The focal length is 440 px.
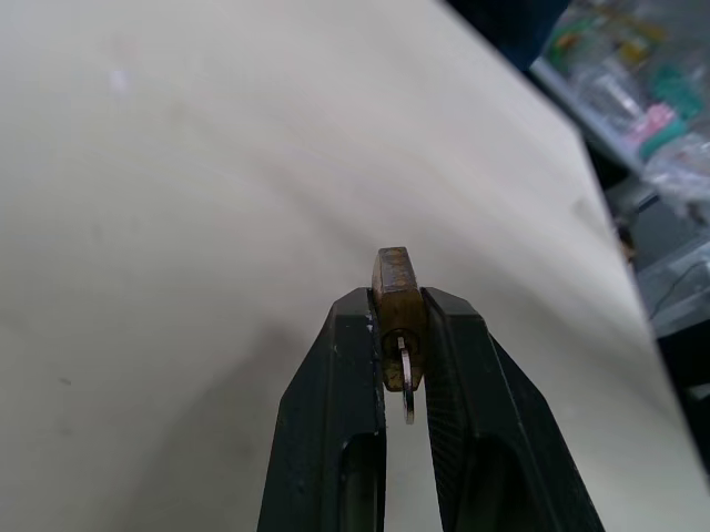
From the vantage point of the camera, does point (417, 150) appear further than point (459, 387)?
Yes

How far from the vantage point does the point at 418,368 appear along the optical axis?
3.54 inches

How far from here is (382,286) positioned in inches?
3.73

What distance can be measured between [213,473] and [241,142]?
107 mm

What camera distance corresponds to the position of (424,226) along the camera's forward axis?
18.8 centimetres

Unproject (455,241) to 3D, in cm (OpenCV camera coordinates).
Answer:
(4.5, -1.3, 19.7)

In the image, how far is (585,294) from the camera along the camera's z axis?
255 millimetres

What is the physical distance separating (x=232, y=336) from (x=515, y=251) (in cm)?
17.2

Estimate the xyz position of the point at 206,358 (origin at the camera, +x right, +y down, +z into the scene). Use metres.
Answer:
(-0.032, 0.019, 0.094)

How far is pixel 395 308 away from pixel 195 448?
0.047m

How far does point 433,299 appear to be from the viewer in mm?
90

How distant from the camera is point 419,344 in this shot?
9.0 cm

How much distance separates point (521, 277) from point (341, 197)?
0.106 metres

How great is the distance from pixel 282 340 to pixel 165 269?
0.033 m

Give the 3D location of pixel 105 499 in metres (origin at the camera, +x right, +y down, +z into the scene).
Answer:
(-0.040, 0.037, 0.070)

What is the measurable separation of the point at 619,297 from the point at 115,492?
1.022 ft

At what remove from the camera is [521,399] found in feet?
0.217

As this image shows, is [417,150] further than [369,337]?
Yes

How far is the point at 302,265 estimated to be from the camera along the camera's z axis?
0.429 feet

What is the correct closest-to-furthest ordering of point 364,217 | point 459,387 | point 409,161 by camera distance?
point 459,387 < point 364,217 < point 409,161

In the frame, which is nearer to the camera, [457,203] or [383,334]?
[383,334]

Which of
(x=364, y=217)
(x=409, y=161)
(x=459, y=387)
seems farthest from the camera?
(x=409, y=161)

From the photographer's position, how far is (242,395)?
0.093 metres
